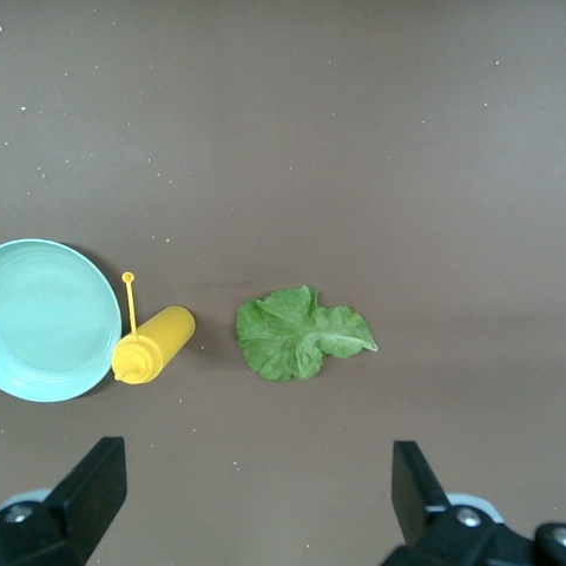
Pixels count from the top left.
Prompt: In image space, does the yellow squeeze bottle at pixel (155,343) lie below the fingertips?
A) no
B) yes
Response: A) no

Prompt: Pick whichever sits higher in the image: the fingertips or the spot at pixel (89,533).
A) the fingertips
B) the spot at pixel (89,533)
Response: A) the fingertips

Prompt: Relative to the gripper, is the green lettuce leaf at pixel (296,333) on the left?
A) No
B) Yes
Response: A) No

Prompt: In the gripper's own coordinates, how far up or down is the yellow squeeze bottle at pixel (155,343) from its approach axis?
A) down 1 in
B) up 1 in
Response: A) down 1 in

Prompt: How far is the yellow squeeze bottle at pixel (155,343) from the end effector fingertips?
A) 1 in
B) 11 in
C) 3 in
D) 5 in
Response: B) 11 in

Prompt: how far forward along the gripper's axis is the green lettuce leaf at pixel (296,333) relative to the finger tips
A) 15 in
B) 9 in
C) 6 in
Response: A) 15 in

